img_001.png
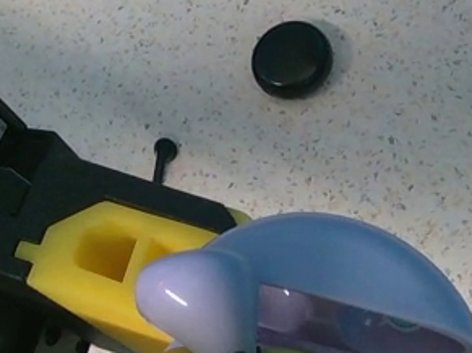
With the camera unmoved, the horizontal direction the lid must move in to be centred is left.
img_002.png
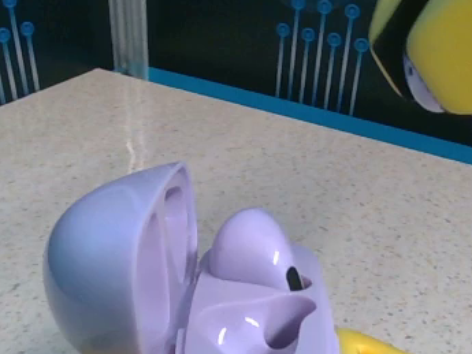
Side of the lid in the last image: left.
